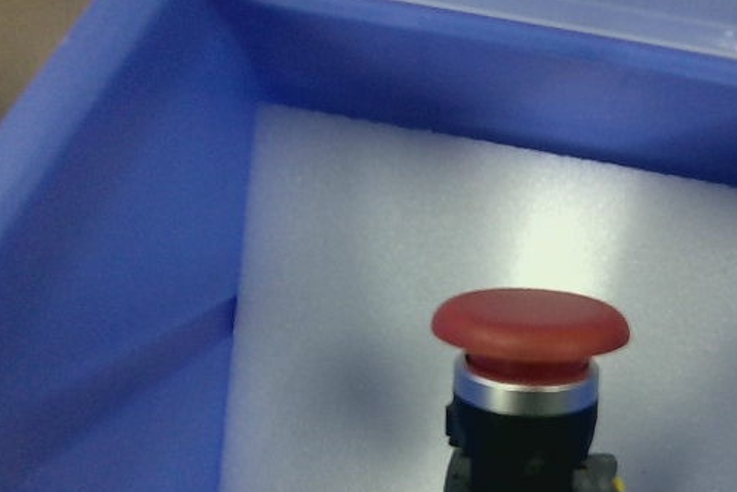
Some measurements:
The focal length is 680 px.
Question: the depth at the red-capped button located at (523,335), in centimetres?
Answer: Looks like 13.3 centimetres.

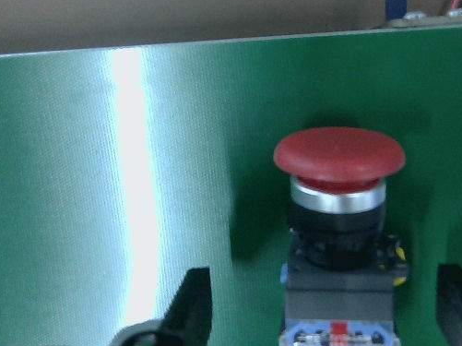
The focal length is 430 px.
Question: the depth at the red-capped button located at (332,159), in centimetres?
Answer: Looks like 12.9 centimetres.

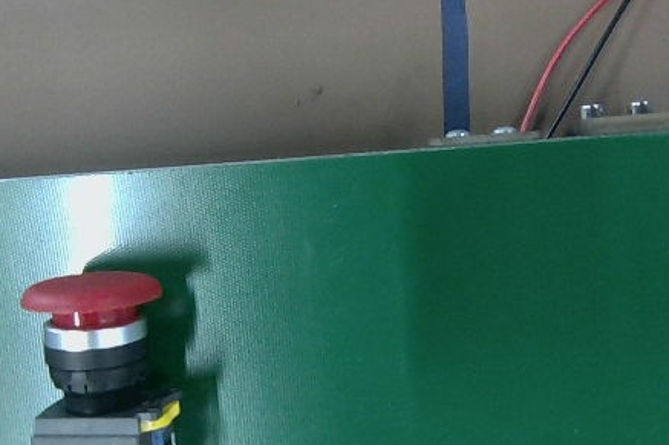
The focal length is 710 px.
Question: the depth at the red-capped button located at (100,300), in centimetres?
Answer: Looks like 21.1 centimetres.

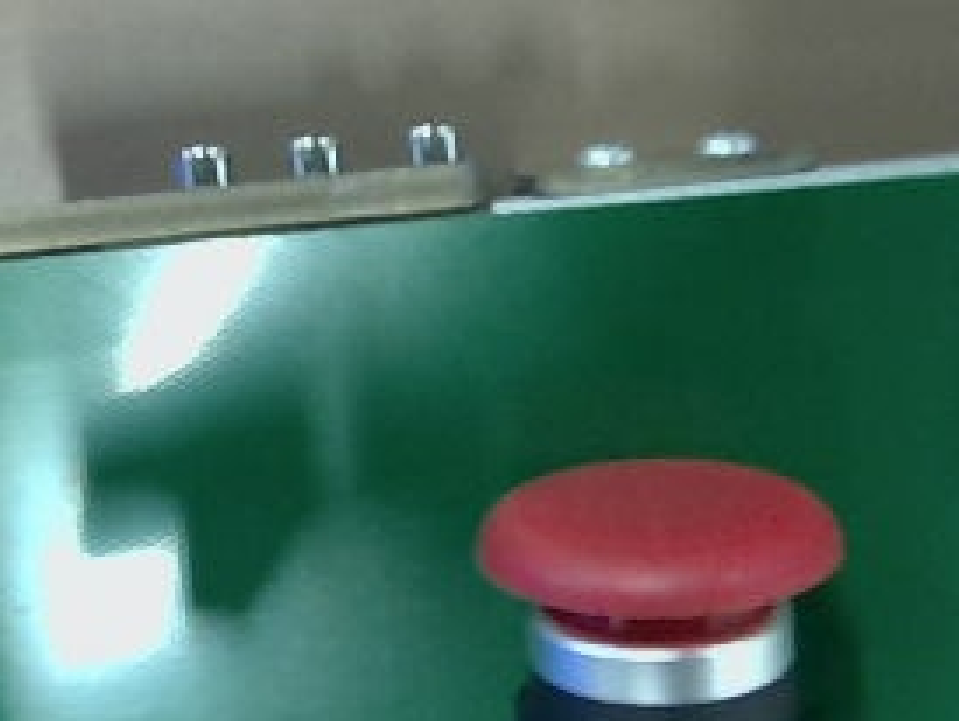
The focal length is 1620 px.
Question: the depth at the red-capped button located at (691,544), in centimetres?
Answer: Looks like 18.9 centimetres.

